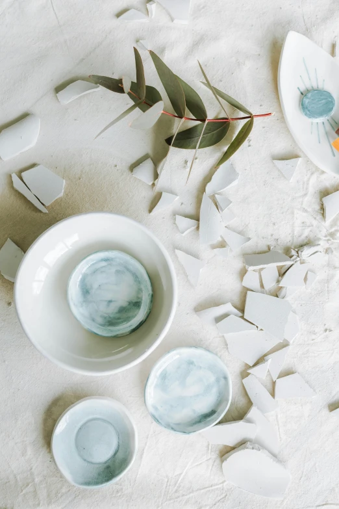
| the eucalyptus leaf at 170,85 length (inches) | 2.8 |
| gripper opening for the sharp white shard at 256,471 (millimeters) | 51 |
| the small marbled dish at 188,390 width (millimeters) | 94 |
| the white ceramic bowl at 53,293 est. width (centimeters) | 16.3 |
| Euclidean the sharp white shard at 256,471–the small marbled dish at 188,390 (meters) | 0.123 |
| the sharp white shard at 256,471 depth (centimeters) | 63.2 |
